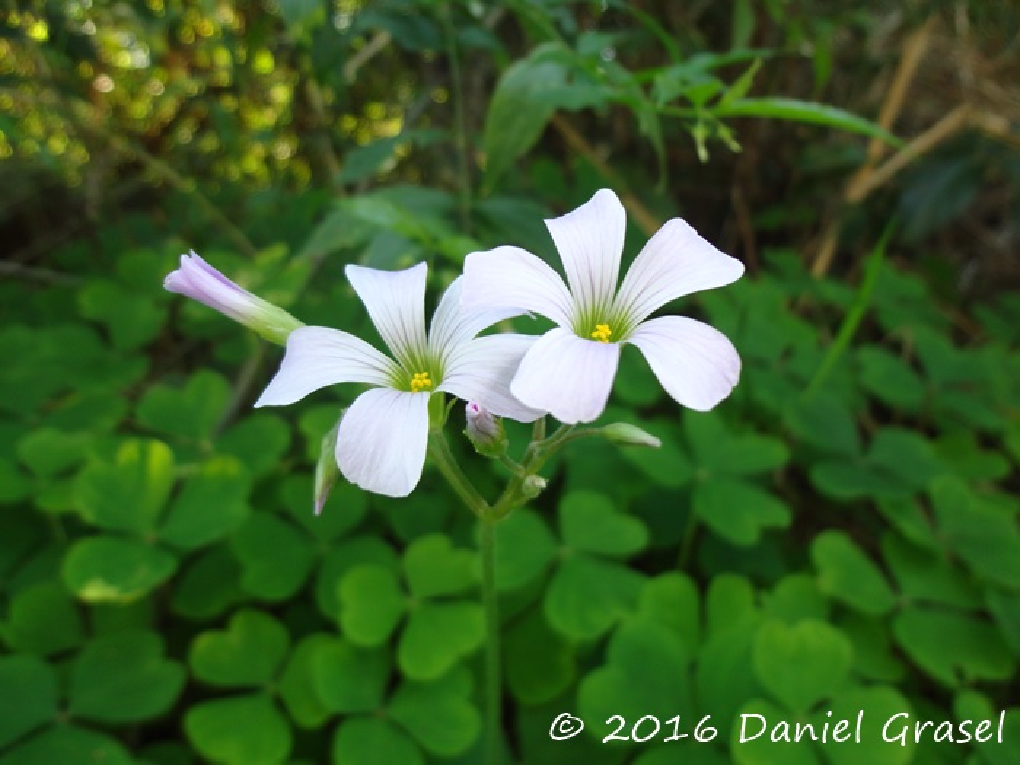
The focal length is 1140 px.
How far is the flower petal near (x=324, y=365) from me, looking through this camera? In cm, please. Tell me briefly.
About 8.1 cm.
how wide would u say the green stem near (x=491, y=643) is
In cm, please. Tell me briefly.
Approximately 0.1 cm.
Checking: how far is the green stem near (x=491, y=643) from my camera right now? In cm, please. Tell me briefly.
The depth is 10.1 cm.
